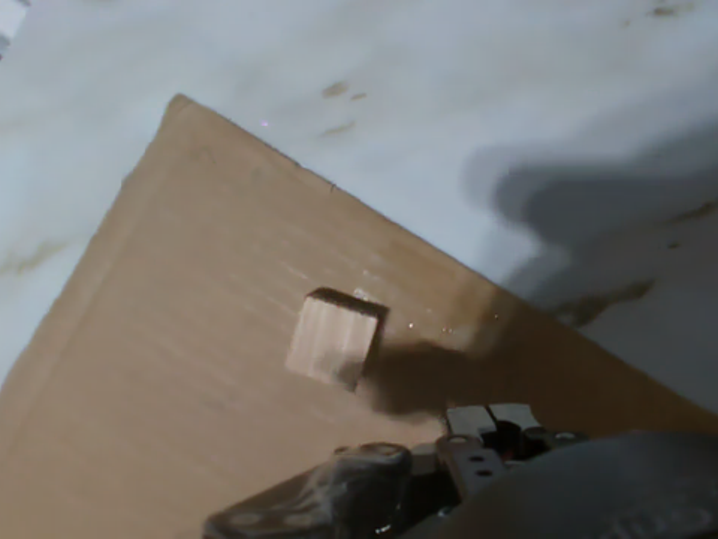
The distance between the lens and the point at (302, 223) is twenty-nine centimetres.
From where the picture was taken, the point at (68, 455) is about twenty-nine centimetres away.
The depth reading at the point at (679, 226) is twenty-nine centimetres.
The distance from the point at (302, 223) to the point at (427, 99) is seven centimetres.
